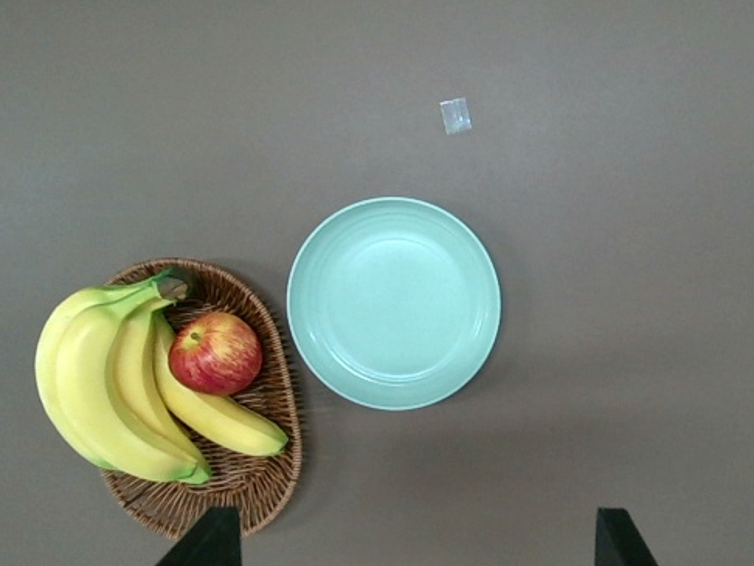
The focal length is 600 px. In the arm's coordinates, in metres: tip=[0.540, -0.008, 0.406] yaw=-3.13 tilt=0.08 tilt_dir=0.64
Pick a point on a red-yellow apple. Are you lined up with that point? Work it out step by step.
Red-yellow apple: at (216, 355)
Where the gripper would land: (474, 302)
Gap right in the image ≈ -0.220 m
Gap up in the image ≈ -0.034 m
Image right, in the arm's axes = (cos(yaw), sin(yaw)) = (cos(-3.13), sin(-3.13)) = (-1.000, -0.012)
Image up, in the arm's axes = (-sin(yaw), cos(yaw)) = (0.012, -1.000)
Move = gap right * image right + gap up * image up = -0.220 * (-1.000, -0.012) + (-0.034) * (0.012, -1.000) = (0.220, 0.037) m
Target = tip + move = (0.540, -0.008) + (0.220, 0.037) = (0.760, 0.029) m
Length of the move = sqrt(0.220^2 + 0.037^2) = 0.223 m
Lined up (within 0.02 m)? 0.223 >= 0.02, so no
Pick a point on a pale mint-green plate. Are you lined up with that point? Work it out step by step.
Pale mint-green plate: at (393, 286)
Where the gripper would land: (474, 302)
Gap right in the image ≈ -0.076 m
Gap up in the image ≈ 0.016 m
Image right, in the arm's axes = (cos(yaw), sin(yaw)) = (cos(-3.13), sin(-3.13)) = (-1.000, -0.012)
Image up, in the arm's axes = (-sin(yaw), cos(yaw)) = (0.012, -1.000)
Move = gap right * image right + gap up * image up = -0.076 * (-1.000, -0.012) + 0.016 * (0.012, -1.000) = (0.076, -0.015) m
Target = tip + move = (0.540, -0.008) + (0.076, -0.015) = (0.616, -0.023) m
Length of the move = sqrt(0.076^2 + (-0.015)^2) = 0.077 m
Lined up (within 0.02 m)? 0.077 >= 0.02, so no
